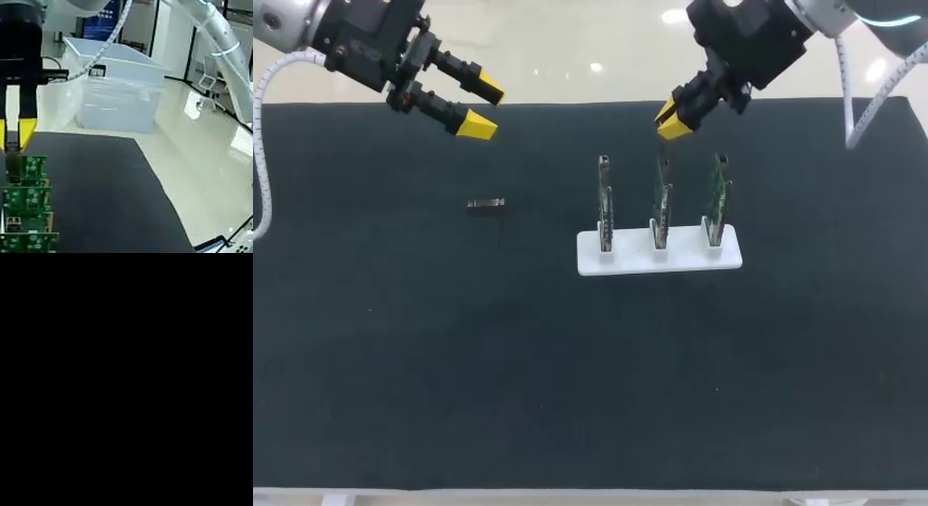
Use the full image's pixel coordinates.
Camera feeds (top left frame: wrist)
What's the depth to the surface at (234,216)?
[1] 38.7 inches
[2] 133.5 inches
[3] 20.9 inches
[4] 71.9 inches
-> 4
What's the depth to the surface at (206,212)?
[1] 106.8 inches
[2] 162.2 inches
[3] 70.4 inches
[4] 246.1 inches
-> 3
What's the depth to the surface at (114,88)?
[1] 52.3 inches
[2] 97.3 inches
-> 2
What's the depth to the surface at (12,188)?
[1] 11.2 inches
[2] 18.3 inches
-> 1
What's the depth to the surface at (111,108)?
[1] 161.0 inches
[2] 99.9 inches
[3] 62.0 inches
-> 2
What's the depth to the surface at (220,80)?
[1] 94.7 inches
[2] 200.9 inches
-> 2
